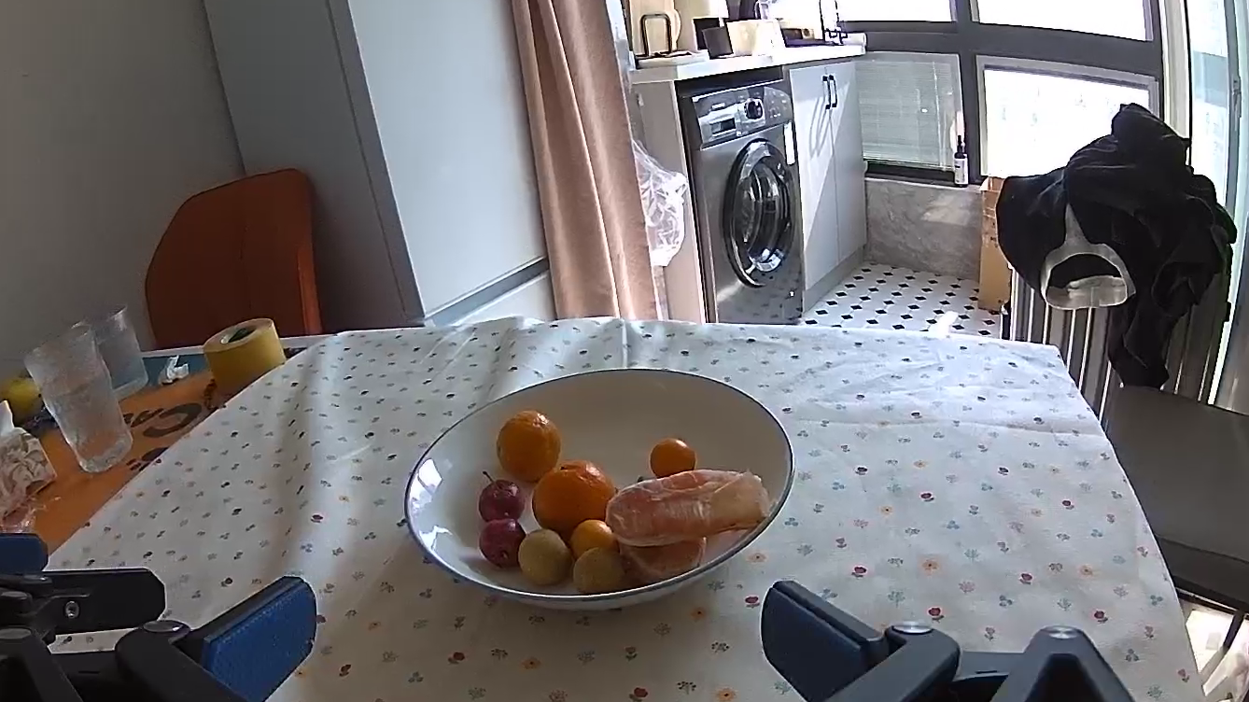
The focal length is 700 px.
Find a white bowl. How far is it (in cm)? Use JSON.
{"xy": [610, 417], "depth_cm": 44.2}
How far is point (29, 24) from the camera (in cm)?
94.5
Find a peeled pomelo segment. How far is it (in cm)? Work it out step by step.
Pixel: (689, 506)
Endpoints: (606, 520), (765, 492)
Apparent size = √((765 − 606)² + (520 − 492)²) = 161 px
Actual size ≈ 7.4 cm
Distance from the camera = focal length × actual size / apparent size = 700 × 7.4 / 161 = 32.2 cm
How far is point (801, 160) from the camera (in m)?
2.05
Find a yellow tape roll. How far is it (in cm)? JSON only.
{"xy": [247, 350], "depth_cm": 65.1}
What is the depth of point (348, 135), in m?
1.09
